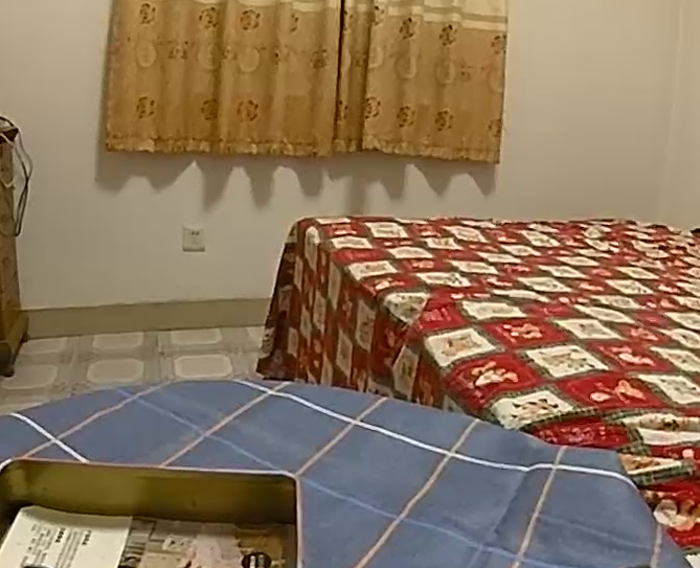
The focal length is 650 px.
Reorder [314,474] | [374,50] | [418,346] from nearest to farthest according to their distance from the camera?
[314,474], [418,346], [374,50]

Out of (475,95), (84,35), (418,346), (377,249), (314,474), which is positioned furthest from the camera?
(475,95)

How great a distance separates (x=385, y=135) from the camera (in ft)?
7.686

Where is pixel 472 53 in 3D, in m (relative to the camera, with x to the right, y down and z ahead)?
(0.475, -0.913, 2.376)

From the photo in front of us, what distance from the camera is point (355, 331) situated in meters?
1.101

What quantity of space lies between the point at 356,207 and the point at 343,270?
1383mm

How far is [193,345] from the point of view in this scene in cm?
227.4

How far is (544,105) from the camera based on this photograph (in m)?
2.583

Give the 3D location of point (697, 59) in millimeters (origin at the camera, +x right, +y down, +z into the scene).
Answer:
(1590, -1102, 2541)

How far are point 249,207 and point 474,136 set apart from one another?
92.2 centimetres

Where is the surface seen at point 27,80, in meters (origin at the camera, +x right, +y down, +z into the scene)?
(-1.118, -0.765, 1.996)

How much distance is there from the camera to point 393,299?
3.159 feet

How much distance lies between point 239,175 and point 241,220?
0.571 ft

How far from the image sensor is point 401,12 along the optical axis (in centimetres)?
224.0

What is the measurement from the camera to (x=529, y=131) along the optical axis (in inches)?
102.60

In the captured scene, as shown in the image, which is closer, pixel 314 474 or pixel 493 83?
pixel 314 474

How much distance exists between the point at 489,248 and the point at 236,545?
1092 mm

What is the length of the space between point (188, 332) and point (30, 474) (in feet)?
6.774

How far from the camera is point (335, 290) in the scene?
3.976 ft

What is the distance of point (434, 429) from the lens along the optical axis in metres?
0.533

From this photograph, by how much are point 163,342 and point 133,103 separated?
87.6cm

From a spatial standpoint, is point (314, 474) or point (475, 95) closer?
point (314, 474)

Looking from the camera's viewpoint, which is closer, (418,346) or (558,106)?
(418,346)
